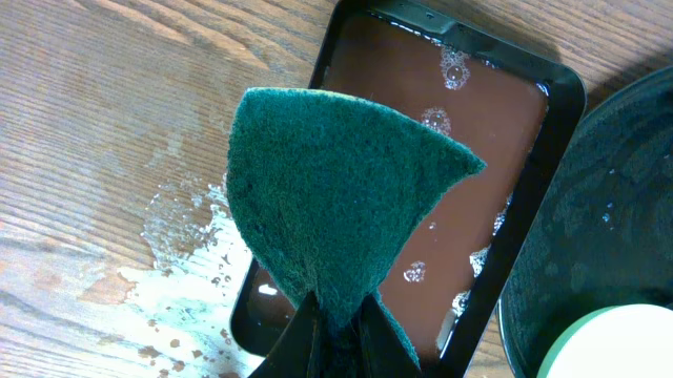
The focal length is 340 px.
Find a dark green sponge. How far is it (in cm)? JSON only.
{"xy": [344, 171], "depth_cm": 8.9}
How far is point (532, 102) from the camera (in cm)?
26.8
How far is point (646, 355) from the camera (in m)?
0.311
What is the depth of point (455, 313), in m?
0.294
